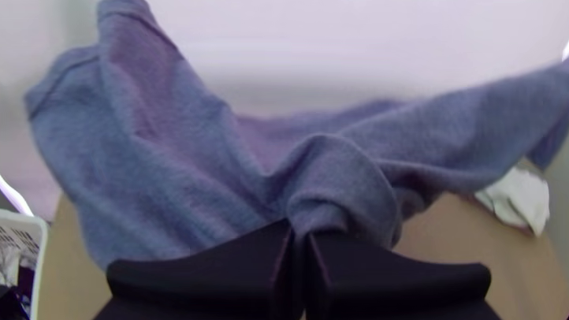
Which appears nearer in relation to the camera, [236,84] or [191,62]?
[191,62]

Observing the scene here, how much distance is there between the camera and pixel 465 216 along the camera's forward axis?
0.519m

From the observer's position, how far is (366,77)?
531 mm

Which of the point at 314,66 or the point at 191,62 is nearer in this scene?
the point at 191,62

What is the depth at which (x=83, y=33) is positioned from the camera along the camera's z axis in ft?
1.096

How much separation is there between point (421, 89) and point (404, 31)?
174 millimetres

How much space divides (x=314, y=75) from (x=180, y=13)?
0.906 feet

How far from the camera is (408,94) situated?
584 millimetres

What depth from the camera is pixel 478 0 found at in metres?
0.399

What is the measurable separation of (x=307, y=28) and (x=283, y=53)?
63 millimetres

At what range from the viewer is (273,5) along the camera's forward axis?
391mm

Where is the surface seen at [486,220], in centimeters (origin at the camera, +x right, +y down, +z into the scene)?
(48.7, 15.1, 51.5)

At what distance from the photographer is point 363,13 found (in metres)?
0.420

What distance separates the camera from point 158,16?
1.189 feet

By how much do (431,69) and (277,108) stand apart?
1.197 feet

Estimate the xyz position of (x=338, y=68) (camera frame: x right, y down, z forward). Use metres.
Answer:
(0.105, -0.180, 0.505)

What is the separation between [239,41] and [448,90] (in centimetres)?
52.5

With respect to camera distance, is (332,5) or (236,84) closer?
(332,5)

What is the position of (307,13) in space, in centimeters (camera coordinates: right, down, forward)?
(3.7, -24.6, 41.1)

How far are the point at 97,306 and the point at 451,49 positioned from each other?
2.807 feet

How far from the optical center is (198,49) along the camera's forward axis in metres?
0.425
